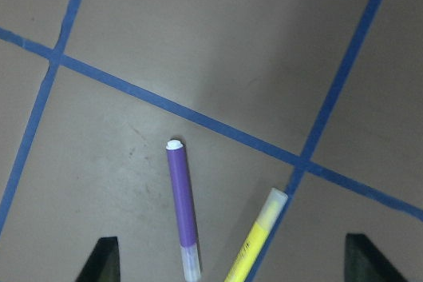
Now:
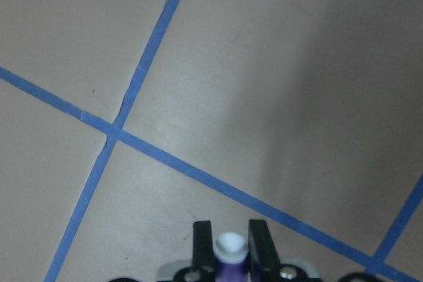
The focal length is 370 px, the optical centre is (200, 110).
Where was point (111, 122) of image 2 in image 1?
[52, 48]
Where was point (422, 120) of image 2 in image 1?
[334, 26]
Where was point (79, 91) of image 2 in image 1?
[19, 19]
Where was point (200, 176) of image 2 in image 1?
[140, 94]
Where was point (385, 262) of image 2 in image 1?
[311, 160]
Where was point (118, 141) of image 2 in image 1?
[60, 66]
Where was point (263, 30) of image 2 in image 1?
out of view
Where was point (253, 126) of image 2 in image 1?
[185, 42]
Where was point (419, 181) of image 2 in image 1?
[335, 83]
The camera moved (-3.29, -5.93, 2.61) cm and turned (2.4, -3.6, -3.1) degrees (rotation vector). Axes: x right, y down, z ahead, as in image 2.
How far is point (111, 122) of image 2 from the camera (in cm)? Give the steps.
Match in image 1: (52, 48)
Lens distortion: small
With the camera's turn undone = (52, 48) rotated by (-2.4, 3.6, 3.1) degrees = (82, 58)
Parallax in y = 58 - 122 = -64 px
Pixels from centre = 58 - 110 = -52 px
Depth = (focal length · move down - pixels from centre · move ahead) / parallax = (370 · (-5.93) - (-52) · 2.61) / (-64) = (-2194.1 - (-135.72)) / (-64) = -2058.38 / (-64) = 32.2 cm
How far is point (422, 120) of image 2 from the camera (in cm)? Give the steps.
Match in image 1: (334, 26)
Lens distortion: small
With the camera's turn undone = (334, 26) rotated by (-2.4, 3.6, 3.1) degrees = (364, 48)
Parallax in y = 48 - 120 = -72 px
Pixels from centre = 48 - 110 = -62 px
Depth = (focal length · move down - pixels from centre · move ahead) / parallax = (370 · (-5.93) - (-62) · 2.61) / (-72) = (-2194.1 - (-161.82)) / (-72) = -2032.28 / (-72) = 28.2 cm
